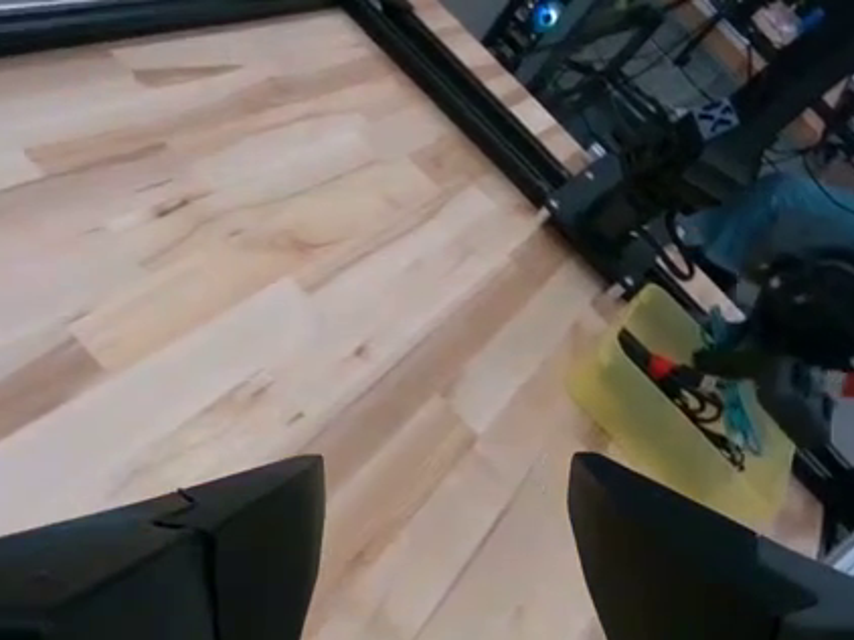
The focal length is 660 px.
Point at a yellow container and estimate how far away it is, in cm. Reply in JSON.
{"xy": [666, 448], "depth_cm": 53.2}
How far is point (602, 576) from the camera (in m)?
0.092
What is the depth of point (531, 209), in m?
0.683
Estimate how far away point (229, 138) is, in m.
0.507
